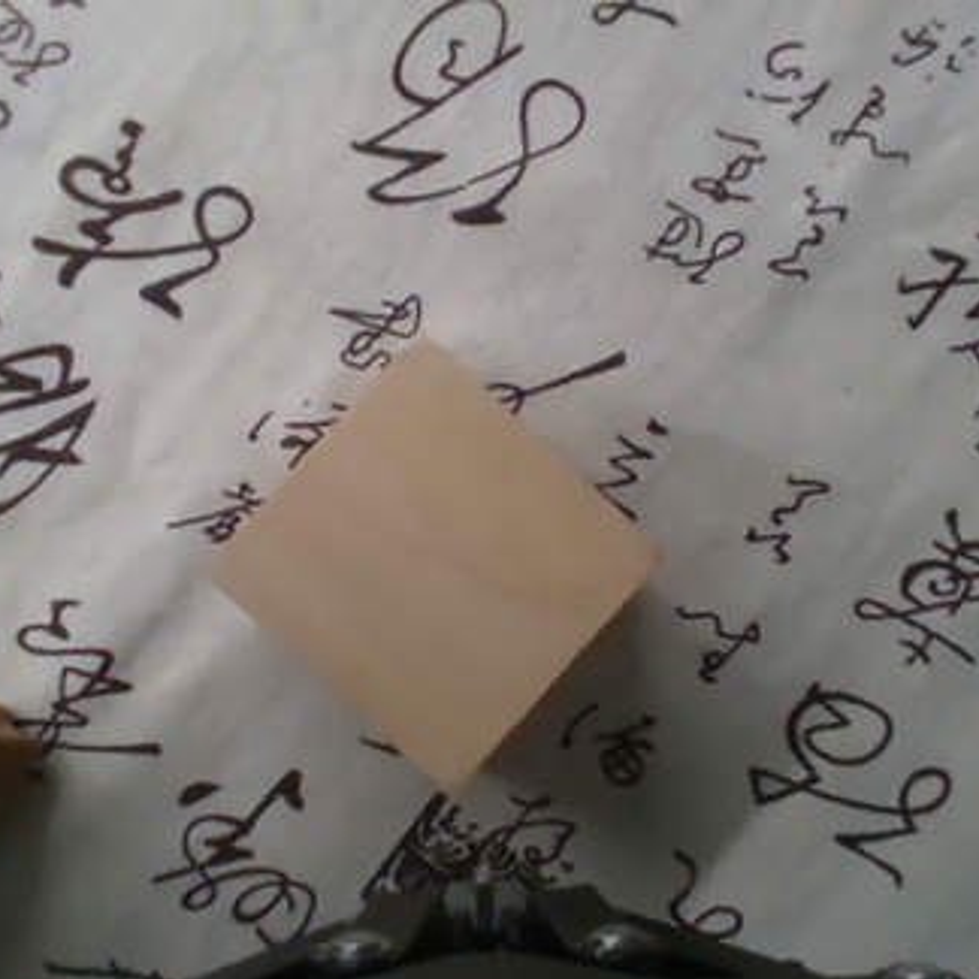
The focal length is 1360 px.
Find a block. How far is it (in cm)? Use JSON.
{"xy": [436, 560], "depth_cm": 24.6}
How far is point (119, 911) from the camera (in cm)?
30.0
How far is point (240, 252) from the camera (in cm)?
30.4
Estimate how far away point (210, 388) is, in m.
0.304
